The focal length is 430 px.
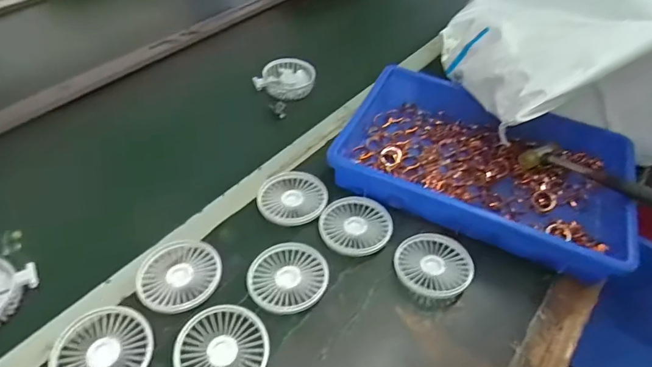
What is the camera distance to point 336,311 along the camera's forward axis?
466 mm

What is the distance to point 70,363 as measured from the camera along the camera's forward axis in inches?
16.00

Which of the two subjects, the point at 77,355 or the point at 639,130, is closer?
the point at 77,355

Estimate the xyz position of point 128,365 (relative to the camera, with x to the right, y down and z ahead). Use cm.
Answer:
(-18.9, 17.4, 41.1)

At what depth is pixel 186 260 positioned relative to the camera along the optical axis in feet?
1.608

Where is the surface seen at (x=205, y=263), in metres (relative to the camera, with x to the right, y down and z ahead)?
(-0.136, 0.090, 0.483)

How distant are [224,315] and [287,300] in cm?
6.7

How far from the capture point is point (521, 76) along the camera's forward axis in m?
0.534

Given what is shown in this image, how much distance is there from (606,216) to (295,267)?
393 mm

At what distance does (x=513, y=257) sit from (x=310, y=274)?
10.13 inches

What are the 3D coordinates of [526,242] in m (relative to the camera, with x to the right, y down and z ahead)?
(0.228, 0.067, 0.486)

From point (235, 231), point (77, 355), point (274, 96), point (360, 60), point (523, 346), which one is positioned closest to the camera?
point (77, 355)

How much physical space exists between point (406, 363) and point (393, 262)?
0.113m

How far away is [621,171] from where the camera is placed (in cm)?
57.2

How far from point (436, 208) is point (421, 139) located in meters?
0.154

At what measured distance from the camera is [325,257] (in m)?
0.499

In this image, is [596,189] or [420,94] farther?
[420,94]

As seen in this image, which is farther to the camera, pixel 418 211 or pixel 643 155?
pixel 643 155

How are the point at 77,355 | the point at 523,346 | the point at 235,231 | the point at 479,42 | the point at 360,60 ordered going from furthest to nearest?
1. the point at 360,60
2. the point at 479,42
3. the point at 235,231
4. the point at 523,346
5. the point at 77,355

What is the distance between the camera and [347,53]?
33.42 inches

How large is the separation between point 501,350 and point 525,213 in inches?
7.69

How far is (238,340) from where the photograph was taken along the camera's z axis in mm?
433

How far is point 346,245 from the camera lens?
512 mm
